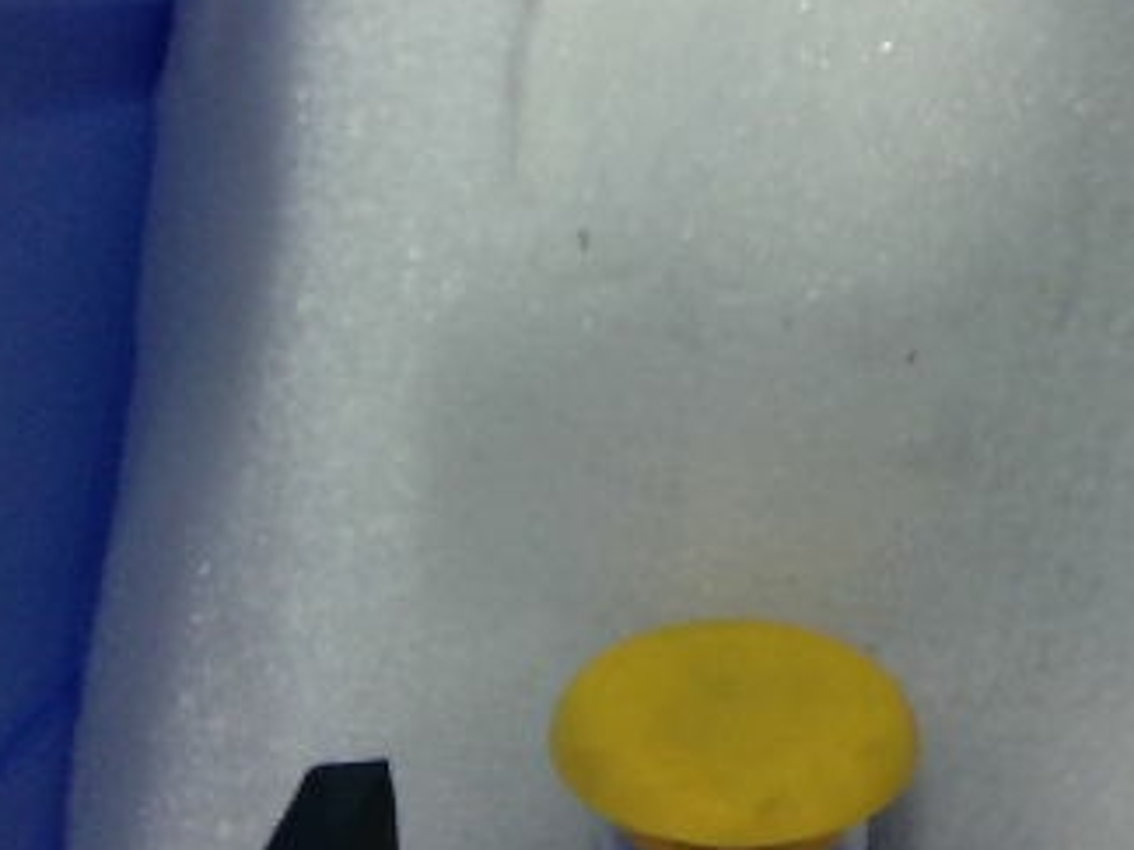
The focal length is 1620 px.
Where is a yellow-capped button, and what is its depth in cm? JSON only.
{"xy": [733, 732], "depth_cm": 16.8}
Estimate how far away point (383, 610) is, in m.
0.191
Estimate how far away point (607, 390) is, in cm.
18.8
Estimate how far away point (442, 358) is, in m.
0.187
